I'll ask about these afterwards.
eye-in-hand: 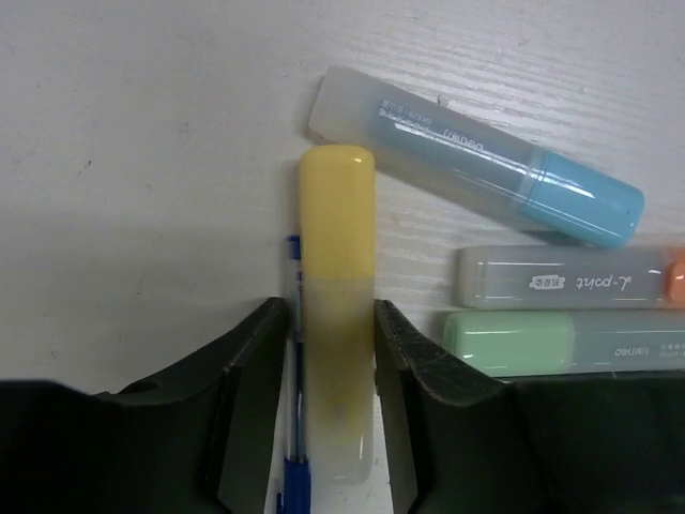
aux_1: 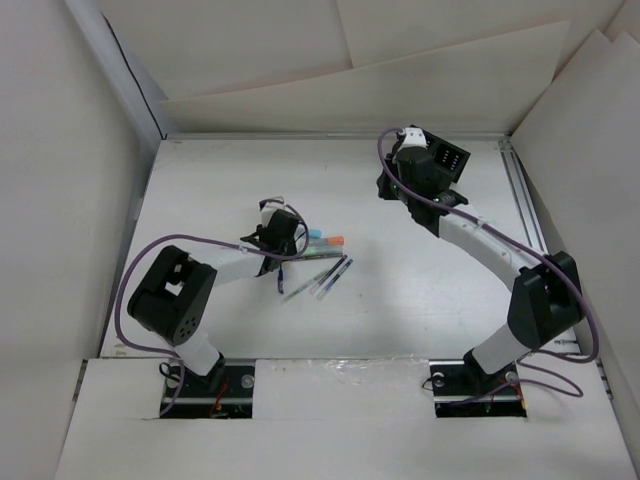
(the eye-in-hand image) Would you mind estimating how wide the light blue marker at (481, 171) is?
2.2 centimeters

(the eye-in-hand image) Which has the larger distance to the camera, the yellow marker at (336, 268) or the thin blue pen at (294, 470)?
the thin blue pen

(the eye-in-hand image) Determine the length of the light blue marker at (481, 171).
11.6 centimeters

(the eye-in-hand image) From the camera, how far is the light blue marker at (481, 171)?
13.5 centimeters

